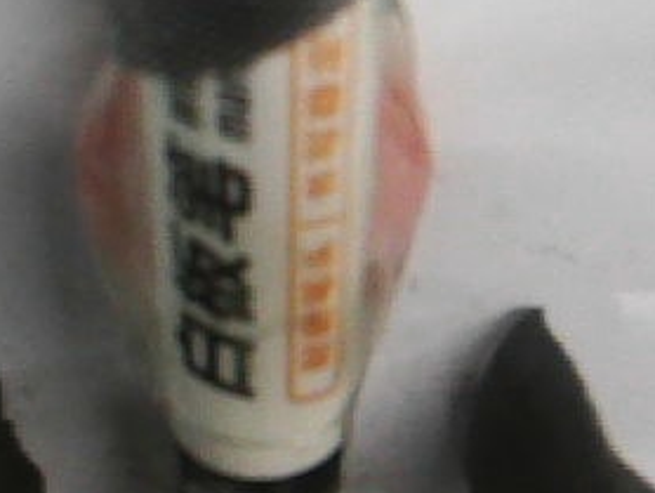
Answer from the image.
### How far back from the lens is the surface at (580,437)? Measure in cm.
Estimated at 9.9 centimeters.

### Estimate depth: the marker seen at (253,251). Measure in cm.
7.8 centimeters.

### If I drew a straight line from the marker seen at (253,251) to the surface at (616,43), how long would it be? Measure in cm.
3.8 centimeters

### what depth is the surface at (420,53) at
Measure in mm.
97 millimeters or so.

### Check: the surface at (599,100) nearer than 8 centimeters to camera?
No

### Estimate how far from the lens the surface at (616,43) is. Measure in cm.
It's 9.7 centimeters away.

